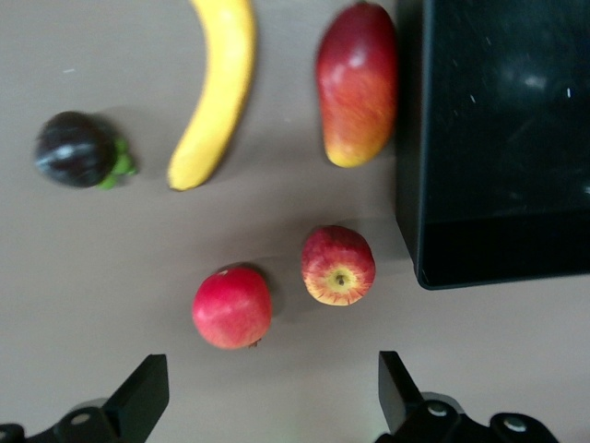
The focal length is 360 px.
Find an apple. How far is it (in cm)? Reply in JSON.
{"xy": [337, 264], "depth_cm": 31.1}
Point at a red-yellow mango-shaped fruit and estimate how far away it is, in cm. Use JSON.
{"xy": [358, 83], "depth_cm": 25.5}
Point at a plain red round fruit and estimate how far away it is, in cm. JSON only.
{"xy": [233, 307], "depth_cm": 33.0}
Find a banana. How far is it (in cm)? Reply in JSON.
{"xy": [216, 92], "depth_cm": 27.6}
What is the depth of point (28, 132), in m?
0.321
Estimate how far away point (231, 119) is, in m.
0.288
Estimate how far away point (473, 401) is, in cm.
47.1
